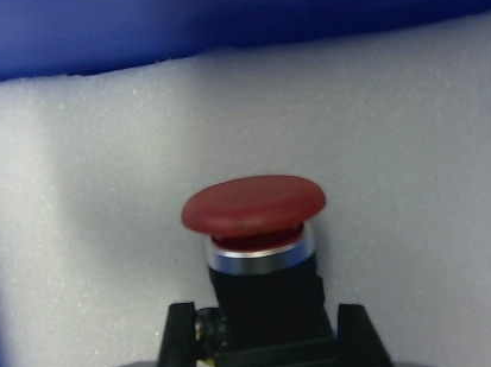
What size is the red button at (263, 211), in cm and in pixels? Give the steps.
Actual span ≈ 3.8 cm
Endpoints: (183, 223), (325, 203)
Apparent span = √((325 − 183)² + (223 − 203)²) = 143 px
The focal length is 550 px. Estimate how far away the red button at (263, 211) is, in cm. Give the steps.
Depth = focal length × actual span / apparent span = 550 × 3.8 / 143 = 14.6 cm
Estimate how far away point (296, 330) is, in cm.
13.9
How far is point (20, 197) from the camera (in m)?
0.169
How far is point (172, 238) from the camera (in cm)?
17.1
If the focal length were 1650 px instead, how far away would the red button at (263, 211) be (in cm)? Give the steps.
Depth = focal length × actual span / apparent span = 1650 × 3.8 / 143 = 43.8 cm
